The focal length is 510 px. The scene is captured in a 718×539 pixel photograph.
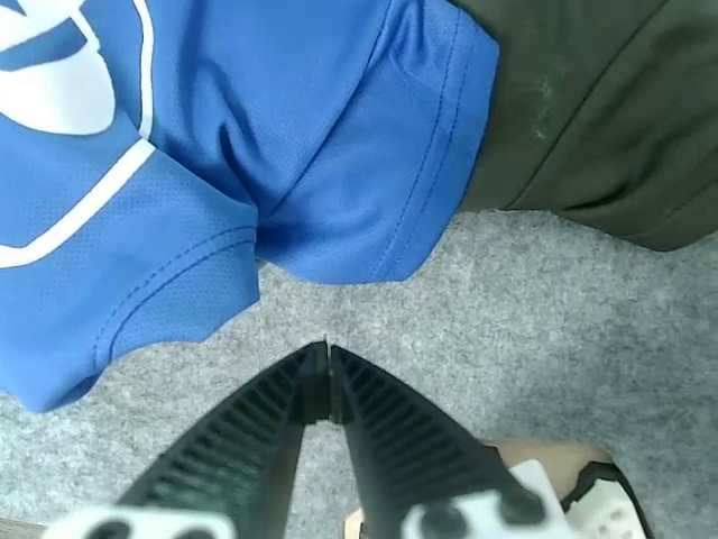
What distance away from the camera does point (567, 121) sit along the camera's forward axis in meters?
0.186

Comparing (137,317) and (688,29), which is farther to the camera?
(688,29)

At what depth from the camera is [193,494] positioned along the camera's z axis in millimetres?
81

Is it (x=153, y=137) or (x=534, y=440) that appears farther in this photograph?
(x=534, y=440)

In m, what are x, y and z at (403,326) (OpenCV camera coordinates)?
(0.020, 0.025, 0.223)

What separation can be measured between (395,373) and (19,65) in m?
0.176

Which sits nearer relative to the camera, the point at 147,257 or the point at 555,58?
the point at 147,257

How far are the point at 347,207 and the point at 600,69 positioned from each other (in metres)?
0.104

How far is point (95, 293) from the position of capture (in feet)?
0.487

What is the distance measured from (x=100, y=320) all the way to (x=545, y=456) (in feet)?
0.638

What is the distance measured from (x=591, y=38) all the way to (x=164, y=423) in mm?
247

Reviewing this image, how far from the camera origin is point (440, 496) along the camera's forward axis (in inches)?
3.06

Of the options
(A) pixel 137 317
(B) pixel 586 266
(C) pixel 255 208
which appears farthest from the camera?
(B) pixel 586 266

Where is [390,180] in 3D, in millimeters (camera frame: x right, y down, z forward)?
(13, -33, 187)

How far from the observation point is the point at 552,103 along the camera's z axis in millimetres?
185

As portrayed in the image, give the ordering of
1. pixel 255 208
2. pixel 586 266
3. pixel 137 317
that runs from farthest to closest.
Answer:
pixel 586 266 → pixel 255 208 → pixel 137 317

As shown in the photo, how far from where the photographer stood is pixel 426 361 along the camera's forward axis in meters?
0.225

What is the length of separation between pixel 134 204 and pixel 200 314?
1.48 inches

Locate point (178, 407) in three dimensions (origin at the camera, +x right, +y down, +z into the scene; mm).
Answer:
(-86, 66, 245)

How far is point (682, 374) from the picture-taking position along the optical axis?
0.216 m

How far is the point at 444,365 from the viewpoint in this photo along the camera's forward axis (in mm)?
225

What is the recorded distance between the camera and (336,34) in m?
0.166

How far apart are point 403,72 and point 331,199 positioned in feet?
0.168
